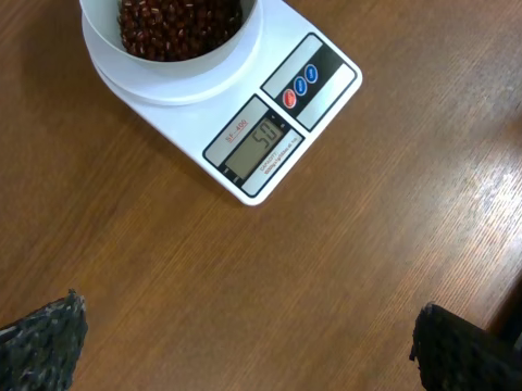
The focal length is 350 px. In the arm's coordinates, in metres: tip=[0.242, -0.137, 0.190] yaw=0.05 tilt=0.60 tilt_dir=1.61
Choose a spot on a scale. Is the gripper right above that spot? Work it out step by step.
Scale: pixel (245, 114)
Where the gripper would land: (253, 271)
Offset right in the image ~ -0.008 m
Offset up in the image ~ 0.127 m
Image right, in the arm's axes = (cos(yaw), sin(yaw)) = (cos(0.05), sin(0.05)) = (0.999, 0.050)
Image up, in the arm's axes = (-sin(yaw), cos(yaw)) = (-0.050, 0.999)
Move = offset right * image right + offset up * image up = -0.008 * (0.999, 0.050) + 0.127 * (-0.050, 0.999) = (-0.014, 0.126) m
Target = tip + move = (0.242, -0.137) + (-0.014, 0.126) = (0.228, -0.011) m
Length of the move = sqrt((-0.014)**2 + 0.126**2) = 0.127 m
Lined up (within 0.02 m)? 0.127 >= 0.02, so no
